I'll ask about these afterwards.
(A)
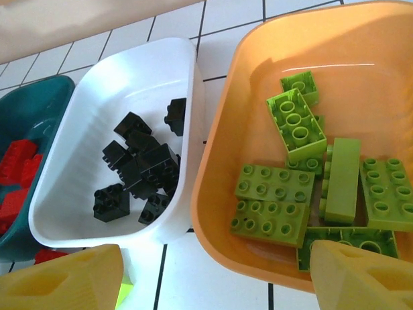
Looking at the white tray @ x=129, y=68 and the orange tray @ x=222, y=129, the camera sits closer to the orange tray.
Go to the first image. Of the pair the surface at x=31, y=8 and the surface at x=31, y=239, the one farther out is the surface at x=31, y=8.
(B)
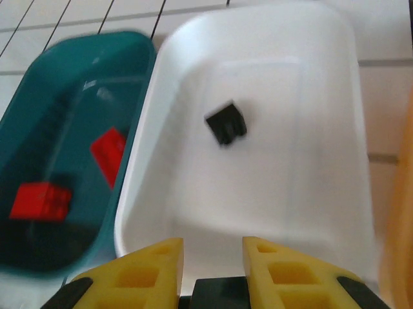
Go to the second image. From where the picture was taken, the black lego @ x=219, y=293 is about 7.2 cm away.
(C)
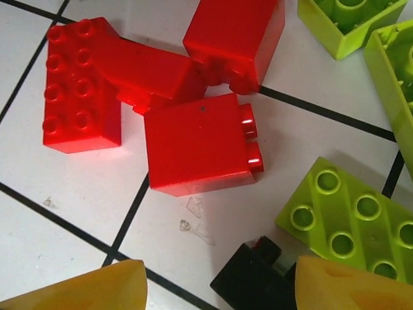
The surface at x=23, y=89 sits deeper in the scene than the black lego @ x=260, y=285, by 8.0 cm.
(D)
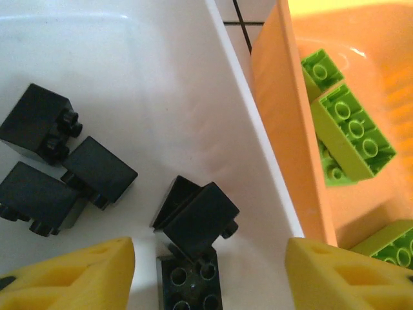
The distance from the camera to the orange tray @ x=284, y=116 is 15.0 cm.
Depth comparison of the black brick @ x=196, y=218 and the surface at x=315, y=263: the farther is the black brick @ x=196, y=218.
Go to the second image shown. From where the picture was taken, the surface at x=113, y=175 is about 24.8 cm away.
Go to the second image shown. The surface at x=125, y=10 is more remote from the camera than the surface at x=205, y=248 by 17.3 cm.
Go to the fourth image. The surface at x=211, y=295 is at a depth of 13.5 cm.
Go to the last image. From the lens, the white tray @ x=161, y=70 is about 18.2 cm away.
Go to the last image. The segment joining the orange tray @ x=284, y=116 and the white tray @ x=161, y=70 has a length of 9.2 cm.
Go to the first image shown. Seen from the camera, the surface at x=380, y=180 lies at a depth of 19.3 cm.
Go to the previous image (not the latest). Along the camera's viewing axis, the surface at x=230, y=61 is 13.3 cm out.
